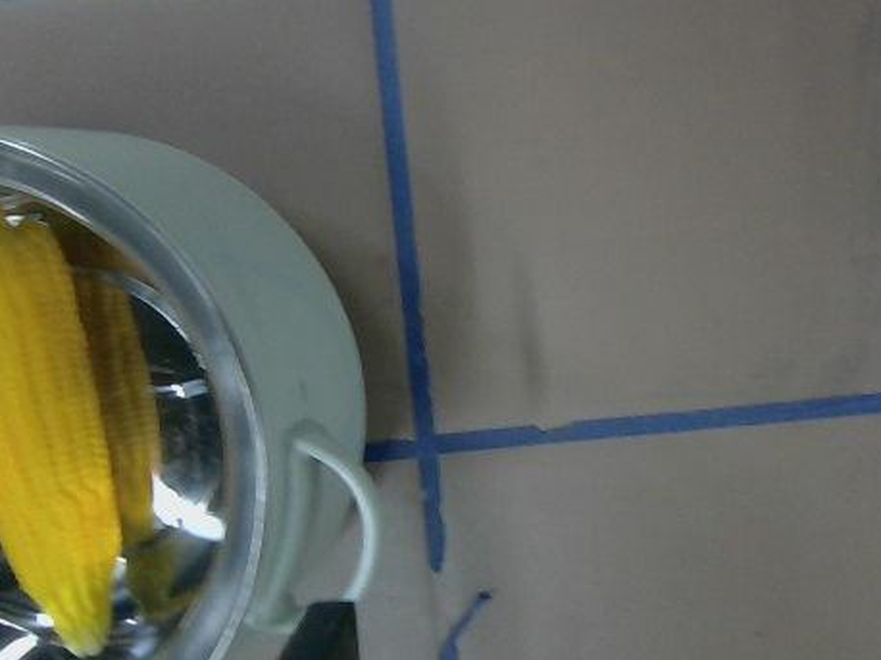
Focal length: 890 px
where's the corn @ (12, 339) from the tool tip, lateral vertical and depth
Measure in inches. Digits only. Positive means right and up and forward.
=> (-8.1, +1.0, +6.1)
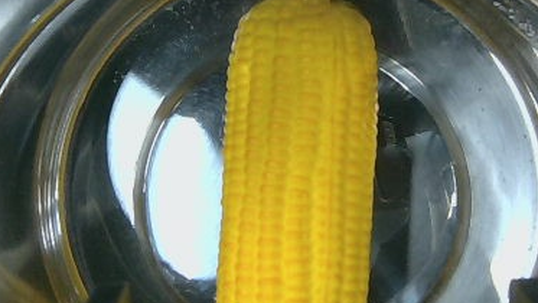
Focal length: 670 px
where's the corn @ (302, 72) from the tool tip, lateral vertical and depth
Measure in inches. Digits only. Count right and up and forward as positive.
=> (+0.0, +1.9, +2.1)
